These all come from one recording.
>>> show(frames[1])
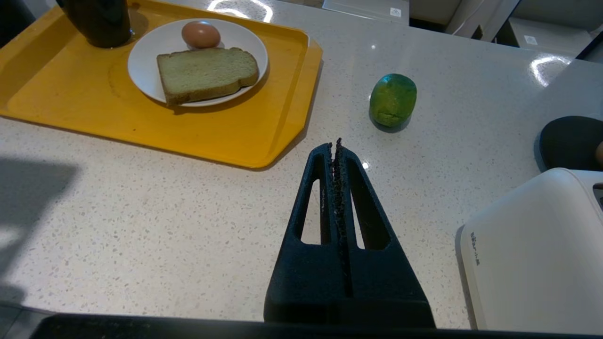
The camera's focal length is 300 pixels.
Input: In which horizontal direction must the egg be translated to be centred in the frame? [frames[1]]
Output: right
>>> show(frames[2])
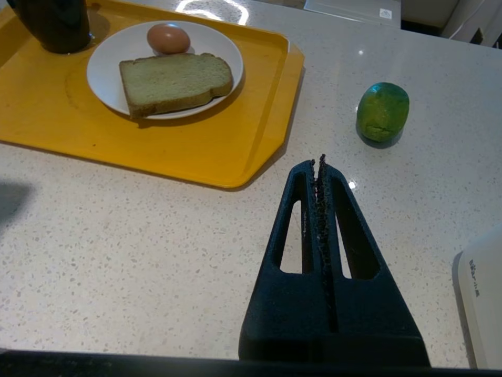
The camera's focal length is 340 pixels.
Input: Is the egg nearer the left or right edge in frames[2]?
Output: left
